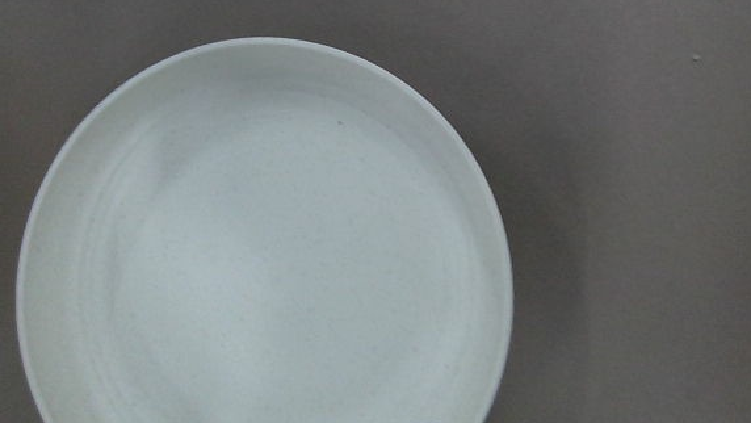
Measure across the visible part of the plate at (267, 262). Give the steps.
Physical size ≈ 19.4 cm
Edge pixels: (24, 242), (506, 242)
Size in pixels = 506 − 24 = 482 px
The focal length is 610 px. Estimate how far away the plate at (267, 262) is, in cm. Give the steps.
Distance = focal length × physical size / size in pixels = 610 × 19.4 / 482 = 24.6 cm
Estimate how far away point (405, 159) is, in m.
0.253
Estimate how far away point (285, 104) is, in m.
0.258
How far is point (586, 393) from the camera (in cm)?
24.4
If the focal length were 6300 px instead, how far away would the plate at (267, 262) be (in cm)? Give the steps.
Distance = focal length × physical size / size in pixels = 6300 × 19.4 / 482 = 253.6 cm
